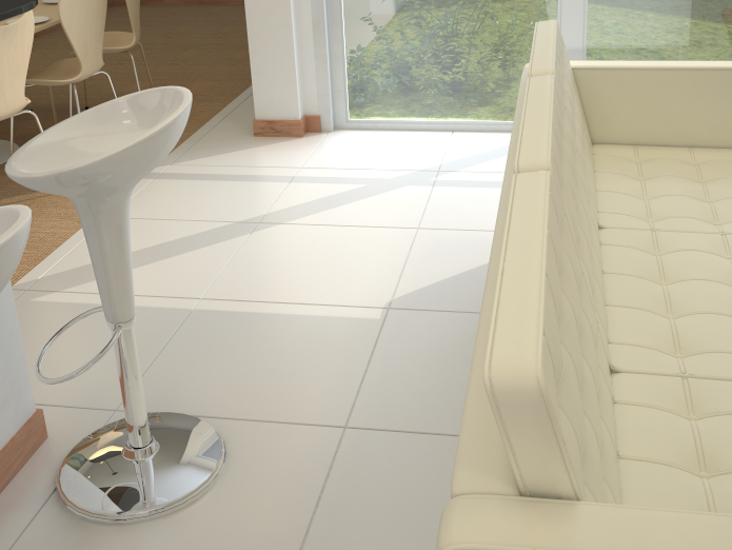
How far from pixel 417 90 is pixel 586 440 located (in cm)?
381

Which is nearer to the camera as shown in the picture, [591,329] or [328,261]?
[591,329]

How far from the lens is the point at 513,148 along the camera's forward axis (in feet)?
8.41

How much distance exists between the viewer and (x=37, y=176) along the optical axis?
202 centimetres

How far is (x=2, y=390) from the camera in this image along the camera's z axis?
253 cm

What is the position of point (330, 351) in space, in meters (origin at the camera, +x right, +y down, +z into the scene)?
(-0.12, 0.25, 3.08)

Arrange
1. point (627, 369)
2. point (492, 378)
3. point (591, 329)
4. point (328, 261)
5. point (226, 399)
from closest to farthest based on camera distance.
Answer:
point (492, 378)
point (591, 329)
point (627, 369)
point (226, 399)
point (328, 261)

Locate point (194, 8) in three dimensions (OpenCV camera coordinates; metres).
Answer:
(-1.70, -2.62, 9.01)

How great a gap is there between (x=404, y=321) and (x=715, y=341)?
1.26 m

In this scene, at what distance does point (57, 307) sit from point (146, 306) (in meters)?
0.33

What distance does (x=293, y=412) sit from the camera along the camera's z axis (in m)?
2.79

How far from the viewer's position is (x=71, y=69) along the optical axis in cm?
496

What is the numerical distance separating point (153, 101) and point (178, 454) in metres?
0.94

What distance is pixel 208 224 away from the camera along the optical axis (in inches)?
161

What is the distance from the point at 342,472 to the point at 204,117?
3512 mm

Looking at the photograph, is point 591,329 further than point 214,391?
No

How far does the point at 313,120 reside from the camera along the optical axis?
5170 mm

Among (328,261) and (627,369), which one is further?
(328,261)

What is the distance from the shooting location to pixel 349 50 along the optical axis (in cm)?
502

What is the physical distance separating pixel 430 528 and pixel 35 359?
151 cm

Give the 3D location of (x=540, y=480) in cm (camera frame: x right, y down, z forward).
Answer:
(23, 27, 128)

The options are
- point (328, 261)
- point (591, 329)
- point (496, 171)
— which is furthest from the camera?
point (496, 171)

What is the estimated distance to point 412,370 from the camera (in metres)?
2.96
